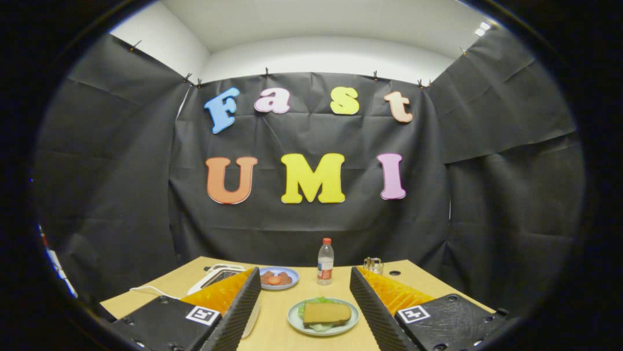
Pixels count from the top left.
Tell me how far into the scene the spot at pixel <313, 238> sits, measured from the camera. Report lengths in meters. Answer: Maybe 0.962 m.
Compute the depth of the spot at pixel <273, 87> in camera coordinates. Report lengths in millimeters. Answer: 1131 mm from the camera.
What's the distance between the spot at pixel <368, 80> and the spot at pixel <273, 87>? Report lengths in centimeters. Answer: Roughly 69.1 cm in a straight line.
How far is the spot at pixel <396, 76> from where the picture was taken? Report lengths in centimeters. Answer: 118.8 cm.
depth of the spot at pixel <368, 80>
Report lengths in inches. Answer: It's roughly 46.3 in from the lens.
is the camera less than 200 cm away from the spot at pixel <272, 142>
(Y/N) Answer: Y
